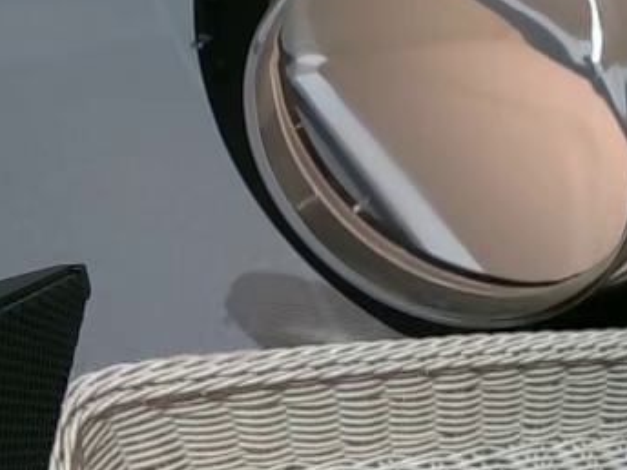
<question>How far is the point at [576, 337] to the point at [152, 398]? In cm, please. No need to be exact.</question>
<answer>19 centimeters</answer>
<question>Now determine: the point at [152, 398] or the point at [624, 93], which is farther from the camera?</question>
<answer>the point at [624, 93]</answer>
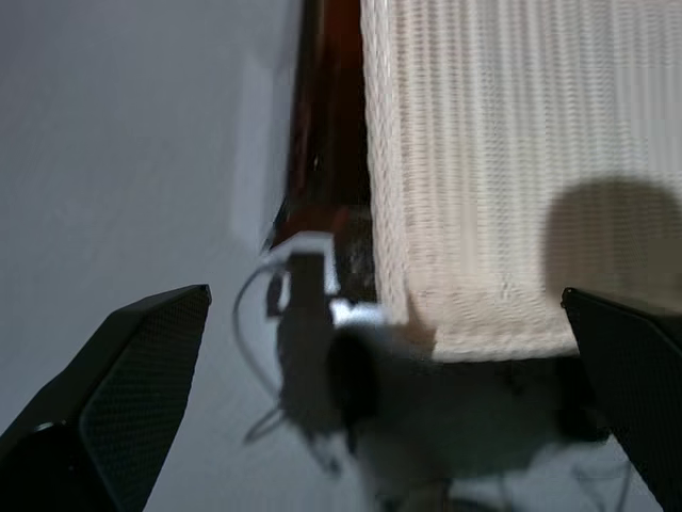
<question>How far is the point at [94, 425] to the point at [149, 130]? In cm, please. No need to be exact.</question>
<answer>58 centimeters</answer>
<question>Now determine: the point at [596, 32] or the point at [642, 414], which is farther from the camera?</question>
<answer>the point at [596, 32]</answer>
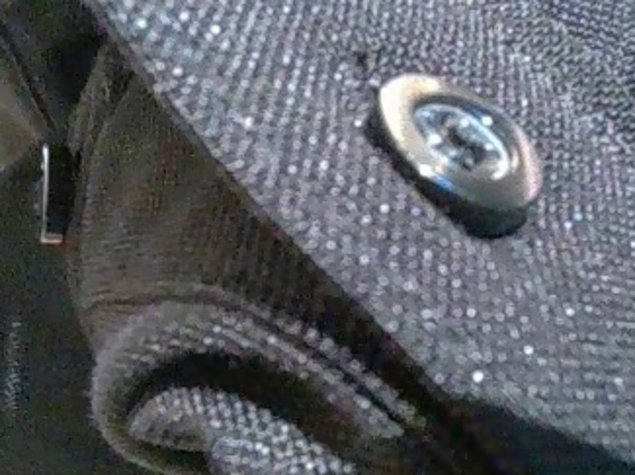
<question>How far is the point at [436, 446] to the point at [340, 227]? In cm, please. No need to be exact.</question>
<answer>2 centimeters</answer>
